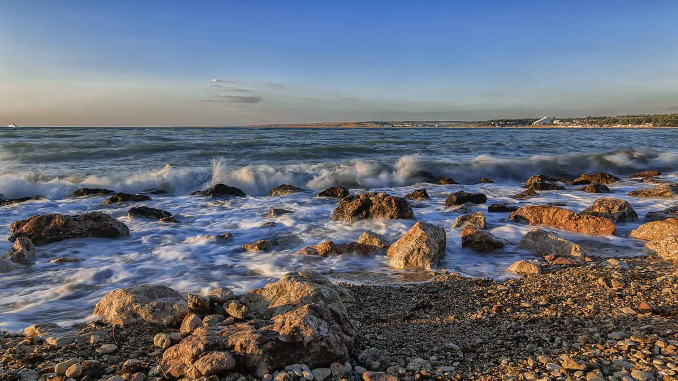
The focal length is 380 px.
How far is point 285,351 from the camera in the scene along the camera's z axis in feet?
6.41

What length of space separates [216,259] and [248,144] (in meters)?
20.8

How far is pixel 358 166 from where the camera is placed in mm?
15031

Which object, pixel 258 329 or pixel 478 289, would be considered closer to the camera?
pixel 258 329

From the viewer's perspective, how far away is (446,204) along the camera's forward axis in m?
7.74

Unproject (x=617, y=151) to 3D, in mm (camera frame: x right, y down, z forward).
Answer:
(14149, -1978, 19266)

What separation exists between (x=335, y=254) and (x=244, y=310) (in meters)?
2.03

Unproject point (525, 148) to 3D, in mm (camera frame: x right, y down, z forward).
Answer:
(11458, -2600, 23297)

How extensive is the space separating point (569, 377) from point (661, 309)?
1.39 metres

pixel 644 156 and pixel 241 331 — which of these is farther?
pixel 644 156

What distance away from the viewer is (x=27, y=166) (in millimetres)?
14359

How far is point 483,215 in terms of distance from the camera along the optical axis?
5.83m

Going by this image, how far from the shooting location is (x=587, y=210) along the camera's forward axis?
249 inches

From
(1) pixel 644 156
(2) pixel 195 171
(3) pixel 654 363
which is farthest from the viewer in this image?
(1) pixel 644 156

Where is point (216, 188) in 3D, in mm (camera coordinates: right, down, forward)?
(-3045, -56, 9406)

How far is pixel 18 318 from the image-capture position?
2.92 meters

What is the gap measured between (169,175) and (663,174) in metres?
17.3

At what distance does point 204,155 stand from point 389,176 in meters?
10.0

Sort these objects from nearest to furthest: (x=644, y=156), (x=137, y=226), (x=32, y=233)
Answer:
(x=32, y=233) < (x=137, y=226) < (x=644, y=156)

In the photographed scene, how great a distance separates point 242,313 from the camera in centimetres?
256

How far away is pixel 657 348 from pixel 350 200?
5.01 m

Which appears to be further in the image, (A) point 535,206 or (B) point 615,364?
(A) point 535,206

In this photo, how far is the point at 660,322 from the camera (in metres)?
2.47
